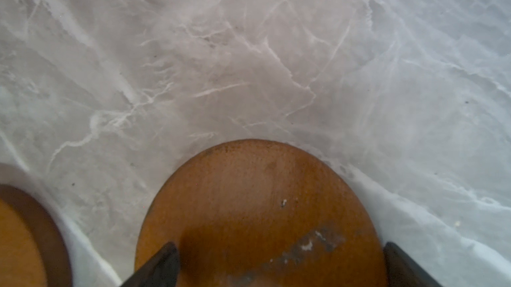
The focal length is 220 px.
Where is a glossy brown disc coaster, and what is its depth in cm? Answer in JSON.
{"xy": [267, 224], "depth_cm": 8.9}
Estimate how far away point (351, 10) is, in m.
0.107
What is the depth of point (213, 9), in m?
0.117
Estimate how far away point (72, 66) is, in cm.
12.6
